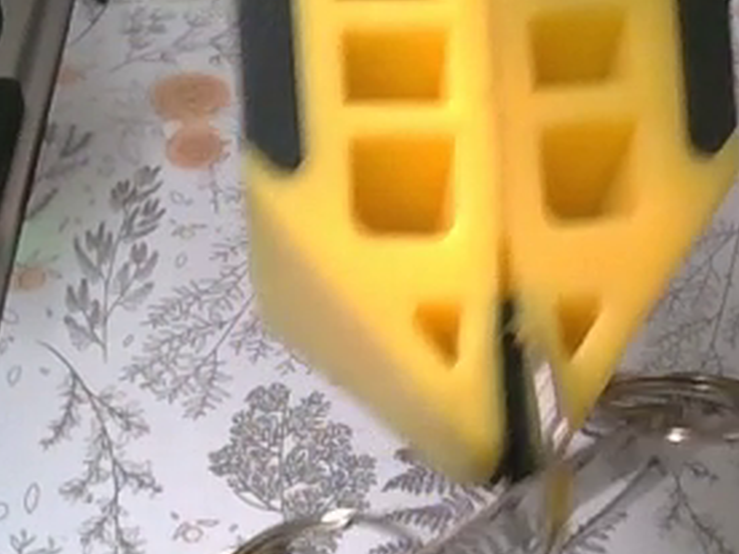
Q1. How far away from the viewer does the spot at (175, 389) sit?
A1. About 0.399 metres

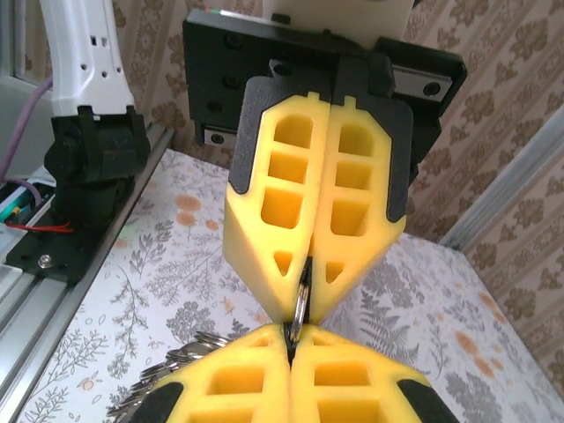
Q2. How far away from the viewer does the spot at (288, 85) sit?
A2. About 0.104 metres

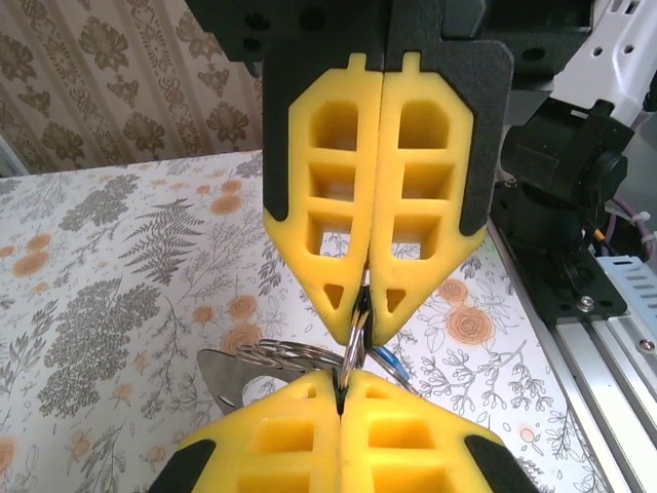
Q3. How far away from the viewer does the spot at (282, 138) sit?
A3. About 0.089 metres

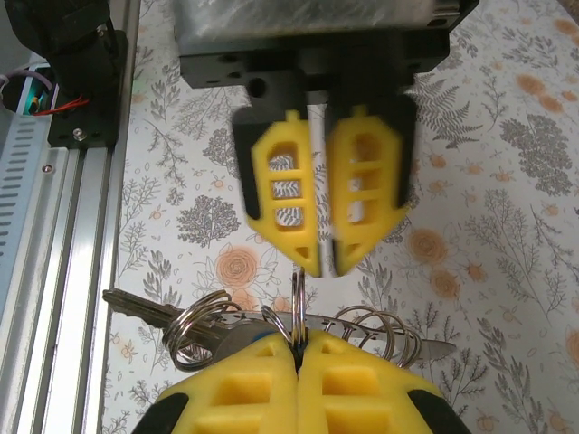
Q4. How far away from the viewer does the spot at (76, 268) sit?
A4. About 0.330 metres

